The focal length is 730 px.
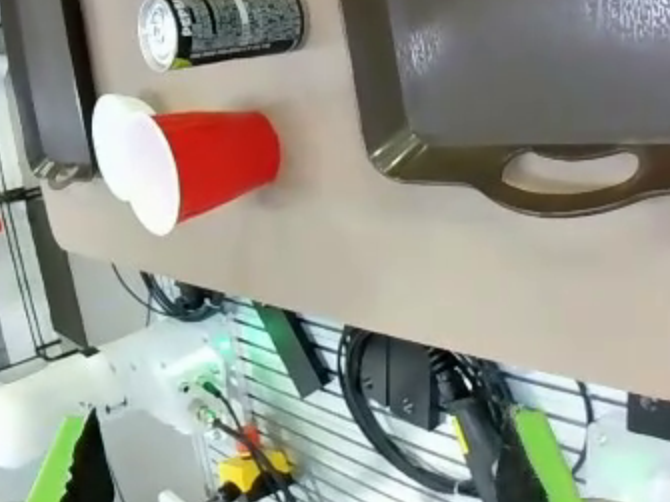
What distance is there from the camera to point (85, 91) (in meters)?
0.831

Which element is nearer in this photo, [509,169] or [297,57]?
[509,169]

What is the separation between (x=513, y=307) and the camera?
0.442m

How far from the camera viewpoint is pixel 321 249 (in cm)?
58.1

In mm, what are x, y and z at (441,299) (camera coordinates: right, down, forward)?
(72, 33, 491)

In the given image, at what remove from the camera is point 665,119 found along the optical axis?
32.8 centimetres

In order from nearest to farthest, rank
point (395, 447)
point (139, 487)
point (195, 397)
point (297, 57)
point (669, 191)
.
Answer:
point (669, 191)
point (297, 57)
point (395, 447)
point (195, 397)
point (139, 487)

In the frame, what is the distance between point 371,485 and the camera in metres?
0.867

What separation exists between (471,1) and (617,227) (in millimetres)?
152

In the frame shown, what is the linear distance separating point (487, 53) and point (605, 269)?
13.8 cm

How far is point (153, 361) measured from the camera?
40.19 inches

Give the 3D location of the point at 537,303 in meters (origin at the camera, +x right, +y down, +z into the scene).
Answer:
(0.122, 0.032, 0.427)

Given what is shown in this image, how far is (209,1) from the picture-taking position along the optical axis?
1.508 feet

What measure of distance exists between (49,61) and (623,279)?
812mm

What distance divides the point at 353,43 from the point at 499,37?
0.329 ft

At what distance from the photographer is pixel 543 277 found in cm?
41.9

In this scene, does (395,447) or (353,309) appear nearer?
(353,309)

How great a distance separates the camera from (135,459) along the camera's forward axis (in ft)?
13.024

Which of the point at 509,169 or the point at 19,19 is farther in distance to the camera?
the point at 19,19

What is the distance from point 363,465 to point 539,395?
30.5 cm

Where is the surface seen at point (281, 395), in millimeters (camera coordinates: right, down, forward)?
(-72, 196, 972)

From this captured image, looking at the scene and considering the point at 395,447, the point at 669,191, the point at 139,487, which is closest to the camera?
the point at 669,191

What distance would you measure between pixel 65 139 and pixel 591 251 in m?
0.772
